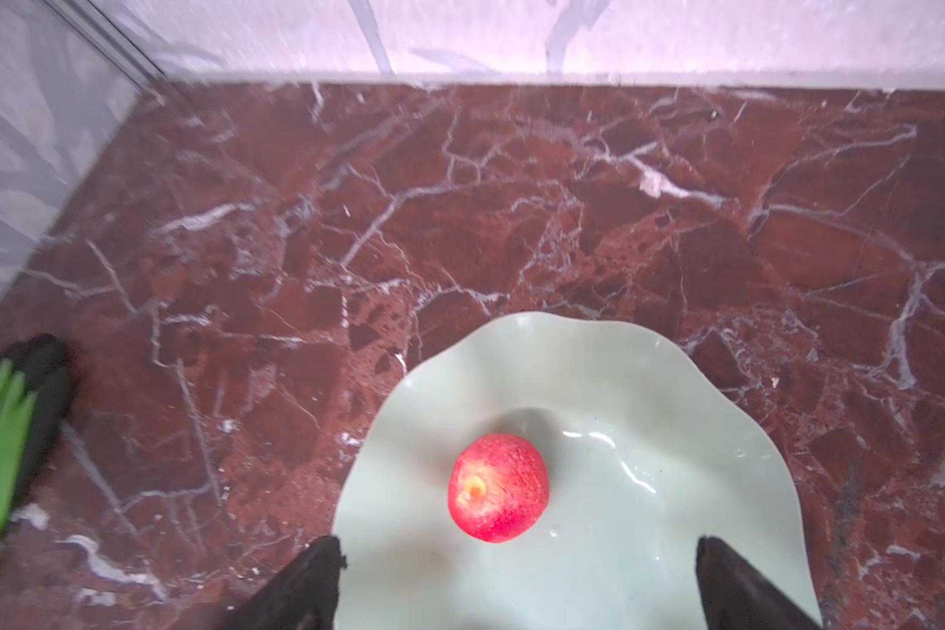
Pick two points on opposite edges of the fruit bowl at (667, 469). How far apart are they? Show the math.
Physical span ≈ 22.4 cm
Opposite edges: (342, 491), (795, 491)
Apparent span = 795 − 342 = 453 px
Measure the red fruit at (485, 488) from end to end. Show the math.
Physical span ≈ 5.5 cm
Opposite edges: (448, 488), (548, 488)
Apparent span = 548 − 448 = 100 px
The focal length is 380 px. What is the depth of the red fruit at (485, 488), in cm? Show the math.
Depth = focal length × physical span / apparent span = 380 × 5.5 / 100 = 20.9 cm
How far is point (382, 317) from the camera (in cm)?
31.6
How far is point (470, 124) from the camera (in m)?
0.37
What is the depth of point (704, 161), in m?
0.30
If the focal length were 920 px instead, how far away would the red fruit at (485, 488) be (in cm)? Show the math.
Depth = focal length × physical span / apparent span = 920 × 5.5 / 100 = 50.6 cm
